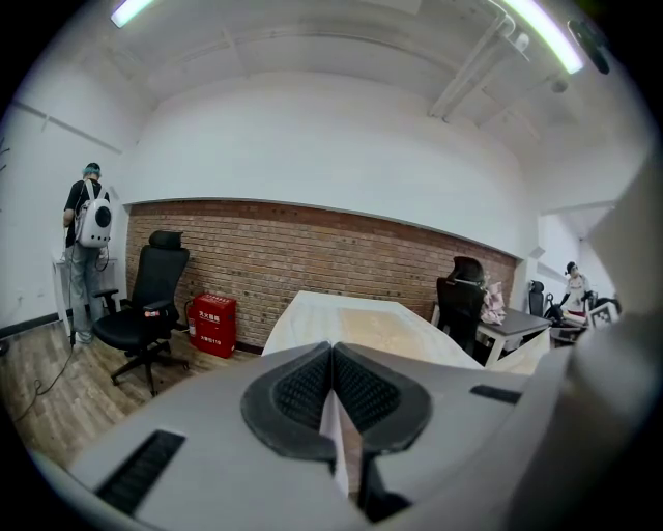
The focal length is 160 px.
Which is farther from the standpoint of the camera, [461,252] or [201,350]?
[461,252]

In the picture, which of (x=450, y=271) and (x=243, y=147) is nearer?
(x=243, y=147)

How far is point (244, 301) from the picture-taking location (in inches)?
56.06

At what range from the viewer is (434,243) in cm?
148.5

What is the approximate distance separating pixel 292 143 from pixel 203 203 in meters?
1.128

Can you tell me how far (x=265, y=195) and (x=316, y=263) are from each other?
762mm

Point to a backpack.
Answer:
(84,222)

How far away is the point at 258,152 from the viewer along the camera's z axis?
1.172 meters

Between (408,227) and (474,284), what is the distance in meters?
0.807

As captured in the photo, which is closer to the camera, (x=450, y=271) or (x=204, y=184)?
(x=204, y=184)

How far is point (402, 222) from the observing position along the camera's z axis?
4.401ft

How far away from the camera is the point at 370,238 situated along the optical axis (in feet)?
4.720

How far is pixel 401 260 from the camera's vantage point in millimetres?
1472

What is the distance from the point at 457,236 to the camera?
1.382 m

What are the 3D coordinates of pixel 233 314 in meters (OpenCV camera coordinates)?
(-1.011, 0.488, 1.381)

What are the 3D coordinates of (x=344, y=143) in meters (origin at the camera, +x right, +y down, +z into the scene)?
(0.099, -1.133, 1.215)

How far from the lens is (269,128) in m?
1.151

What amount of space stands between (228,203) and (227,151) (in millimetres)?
525
